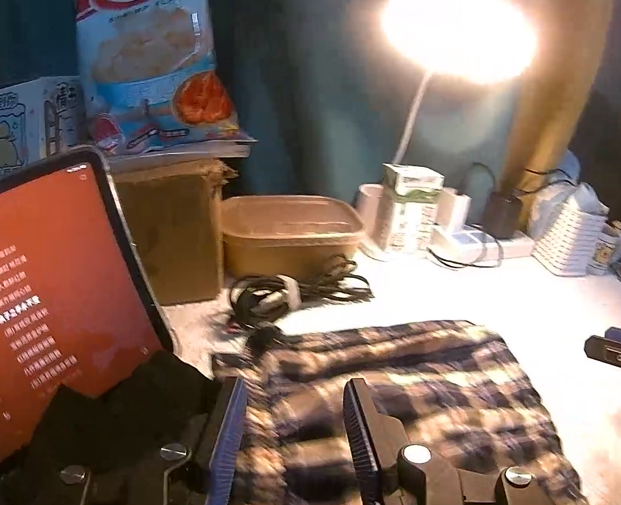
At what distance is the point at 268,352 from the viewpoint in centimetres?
19.6

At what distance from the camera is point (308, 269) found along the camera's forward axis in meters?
0.366

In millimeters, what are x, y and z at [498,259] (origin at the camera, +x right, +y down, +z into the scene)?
(293, 2, 477)

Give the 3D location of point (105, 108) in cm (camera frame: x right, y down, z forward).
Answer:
(-20.4, -15.5, 28.2)

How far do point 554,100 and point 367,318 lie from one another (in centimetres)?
44.4

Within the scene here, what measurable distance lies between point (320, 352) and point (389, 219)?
0.256 meters

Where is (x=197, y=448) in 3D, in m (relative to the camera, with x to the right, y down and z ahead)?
(-0.028, 0.047, 0.071)

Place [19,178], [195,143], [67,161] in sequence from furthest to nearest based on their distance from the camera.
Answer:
1. [195,143]
2. [67,161]
3. [19,178]

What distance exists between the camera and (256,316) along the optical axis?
307 mm

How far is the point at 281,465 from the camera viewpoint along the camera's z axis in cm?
13.5

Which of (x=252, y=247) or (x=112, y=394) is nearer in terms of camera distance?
(x=112, y=394)

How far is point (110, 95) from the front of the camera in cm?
27.9

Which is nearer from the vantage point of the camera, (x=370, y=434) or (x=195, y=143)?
(x=370, y=434)

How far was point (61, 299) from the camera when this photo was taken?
0.598ft

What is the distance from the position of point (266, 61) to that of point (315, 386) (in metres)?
0.361

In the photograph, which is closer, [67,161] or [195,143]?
[67,161]

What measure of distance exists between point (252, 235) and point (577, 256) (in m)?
0.508

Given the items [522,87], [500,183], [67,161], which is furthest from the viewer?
[500,183]

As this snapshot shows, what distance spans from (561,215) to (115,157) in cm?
60.6

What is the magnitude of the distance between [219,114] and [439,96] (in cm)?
26.4

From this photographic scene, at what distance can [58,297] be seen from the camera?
0.594 ft

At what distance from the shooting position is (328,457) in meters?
0.138

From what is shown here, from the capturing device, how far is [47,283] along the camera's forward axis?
0.577 ft
